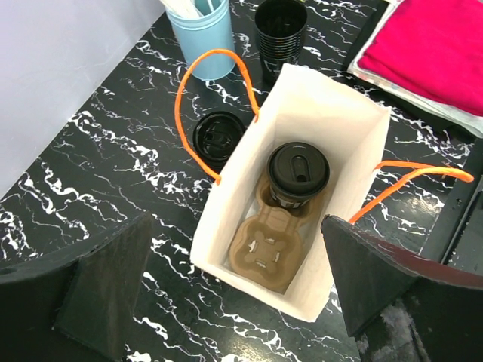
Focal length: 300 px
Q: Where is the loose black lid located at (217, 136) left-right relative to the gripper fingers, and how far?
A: left: 4.2 cm
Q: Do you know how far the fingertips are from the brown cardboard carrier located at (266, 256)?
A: 36.9 cm
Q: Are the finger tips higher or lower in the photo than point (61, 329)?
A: higher
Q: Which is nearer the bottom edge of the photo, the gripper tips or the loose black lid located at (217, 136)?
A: the gripper tips
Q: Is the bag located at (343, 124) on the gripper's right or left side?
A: right
